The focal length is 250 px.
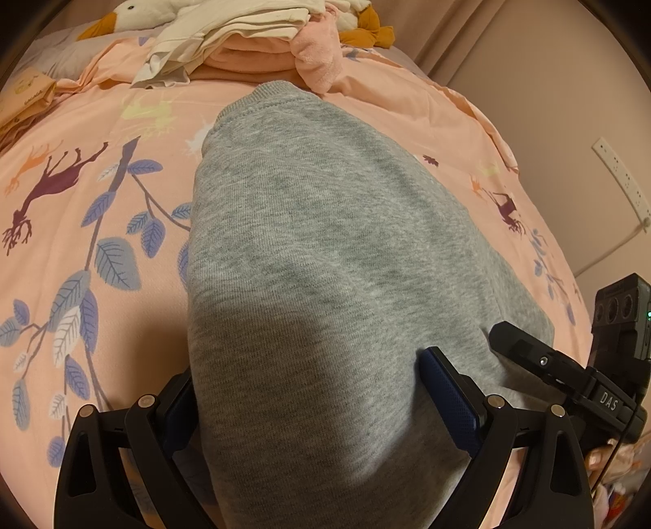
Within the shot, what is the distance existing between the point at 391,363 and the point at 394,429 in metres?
0.029

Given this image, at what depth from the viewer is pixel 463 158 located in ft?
1.228

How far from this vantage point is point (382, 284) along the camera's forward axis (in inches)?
4.22

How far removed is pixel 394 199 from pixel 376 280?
0.164 ft

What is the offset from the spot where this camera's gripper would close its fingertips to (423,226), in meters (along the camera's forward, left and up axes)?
(0.003, -0.056, 0.065)

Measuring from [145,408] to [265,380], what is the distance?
4.6 centimetres

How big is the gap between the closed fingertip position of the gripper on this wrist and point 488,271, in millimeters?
131

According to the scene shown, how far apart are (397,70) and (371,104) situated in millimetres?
151

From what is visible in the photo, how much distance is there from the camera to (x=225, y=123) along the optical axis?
0.350 feet

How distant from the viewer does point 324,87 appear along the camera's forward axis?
0.865 ft

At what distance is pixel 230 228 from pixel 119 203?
0.349ft

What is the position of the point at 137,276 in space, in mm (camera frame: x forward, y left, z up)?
(101, 94, 2)

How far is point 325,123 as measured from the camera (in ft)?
0.398

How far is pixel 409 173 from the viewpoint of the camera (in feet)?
0.440

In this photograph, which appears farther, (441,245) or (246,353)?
(441,245)

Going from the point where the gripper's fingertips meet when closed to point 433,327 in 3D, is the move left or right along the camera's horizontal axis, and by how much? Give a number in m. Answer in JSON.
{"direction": "right", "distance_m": 0.055}

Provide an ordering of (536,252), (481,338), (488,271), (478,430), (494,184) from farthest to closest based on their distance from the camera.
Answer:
(494,184)
(536,252)
(488,271)
(481,338)
(478,430)

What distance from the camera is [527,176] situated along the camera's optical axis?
788mm

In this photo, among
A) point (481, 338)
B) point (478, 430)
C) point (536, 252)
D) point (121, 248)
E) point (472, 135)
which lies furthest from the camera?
point (472, 135)

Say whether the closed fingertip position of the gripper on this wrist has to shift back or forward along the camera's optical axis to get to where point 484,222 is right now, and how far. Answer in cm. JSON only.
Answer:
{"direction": "forward", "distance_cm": 14.2}

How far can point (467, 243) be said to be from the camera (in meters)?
0.148

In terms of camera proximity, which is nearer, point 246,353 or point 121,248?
point 246,353

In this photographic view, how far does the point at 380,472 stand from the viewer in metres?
0.080

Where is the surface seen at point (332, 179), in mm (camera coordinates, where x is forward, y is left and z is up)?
(108, -4, 46)

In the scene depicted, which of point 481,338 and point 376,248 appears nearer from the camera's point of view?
point 376,248

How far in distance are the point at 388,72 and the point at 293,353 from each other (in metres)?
0.514

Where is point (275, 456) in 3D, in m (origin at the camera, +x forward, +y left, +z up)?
(0.069, 0.017, -0.060)
